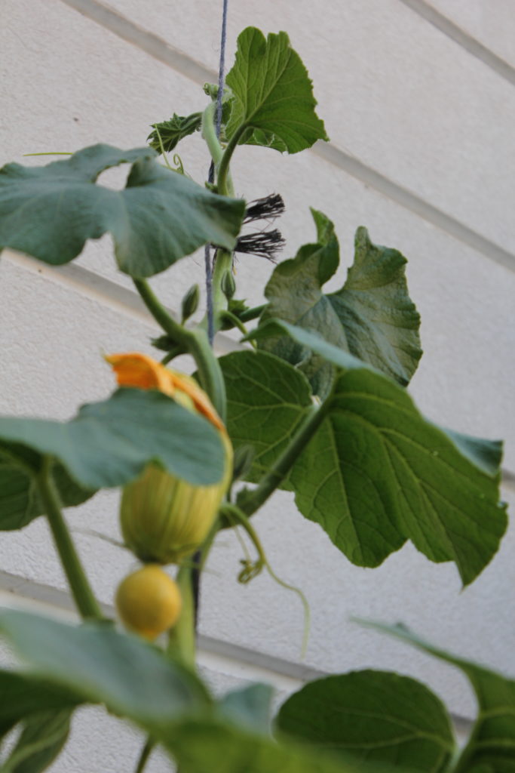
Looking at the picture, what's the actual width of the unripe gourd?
The physical width of the unripe gourd comes out to 2.7 cm.

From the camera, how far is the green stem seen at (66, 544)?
The green stem seen at (66, 544) is at a depth of 54.4 cm.

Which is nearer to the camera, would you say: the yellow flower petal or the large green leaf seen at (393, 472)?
Of the yellow flower petal and the large green leaf seen at (393, 472), the one in front from the camera's view is the yellow flower petal.

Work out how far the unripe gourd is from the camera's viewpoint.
The unripe gourd lies at roughly 50.6 cm from the camera.

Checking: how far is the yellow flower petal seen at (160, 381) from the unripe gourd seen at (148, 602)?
Measured in 3D, the distance from the yellow flower petal seen at (160, 381) to the unripe gourd seen at (148, 602) is 9.5 cm.

